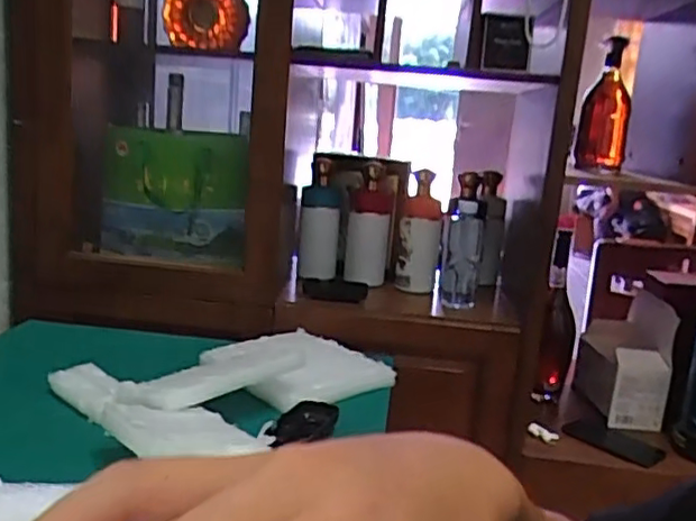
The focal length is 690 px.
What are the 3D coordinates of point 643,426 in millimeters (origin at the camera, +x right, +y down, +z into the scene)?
(554, 310, 1298)

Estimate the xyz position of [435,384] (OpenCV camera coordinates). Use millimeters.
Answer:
(143, 204, 1139)

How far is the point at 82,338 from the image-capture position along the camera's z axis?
1114 mm

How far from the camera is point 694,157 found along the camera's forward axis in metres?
1.063

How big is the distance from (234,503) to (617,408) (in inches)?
49.71

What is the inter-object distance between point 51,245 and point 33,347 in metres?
0.243

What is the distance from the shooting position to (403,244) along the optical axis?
1.292 meters

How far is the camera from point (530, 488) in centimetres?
113.0

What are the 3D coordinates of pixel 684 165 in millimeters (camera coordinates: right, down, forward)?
(524, -148, 1081)

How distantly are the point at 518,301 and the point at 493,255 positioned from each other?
132 millimetres

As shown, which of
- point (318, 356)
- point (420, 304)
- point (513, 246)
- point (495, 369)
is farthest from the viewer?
point (513, 246)

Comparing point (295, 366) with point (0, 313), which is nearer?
point (295, 366)

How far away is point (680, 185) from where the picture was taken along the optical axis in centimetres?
106.7

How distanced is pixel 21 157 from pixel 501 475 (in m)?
1.263

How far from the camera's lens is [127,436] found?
64.5 centimetres

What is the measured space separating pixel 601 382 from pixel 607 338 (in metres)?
0.095

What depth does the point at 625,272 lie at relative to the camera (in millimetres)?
1671

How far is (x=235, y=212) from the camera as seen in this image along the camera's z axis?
1.302m

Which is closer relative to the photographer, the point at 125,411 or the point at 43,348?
the point at 125,411

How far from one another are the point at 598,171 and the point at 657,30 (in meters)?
0.288

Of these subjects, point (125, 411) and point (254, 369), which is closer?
point (125, 411)

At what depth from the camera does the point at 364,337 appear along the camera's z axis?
1.151m

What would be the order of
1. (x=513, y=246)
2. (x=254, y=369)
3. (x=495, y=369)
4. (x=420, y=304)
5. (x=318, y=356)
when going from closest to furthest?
(x=254, y=369), (x=318, y=356), (x=495, y=369), (x=420, y=304), (x=513, y=246)
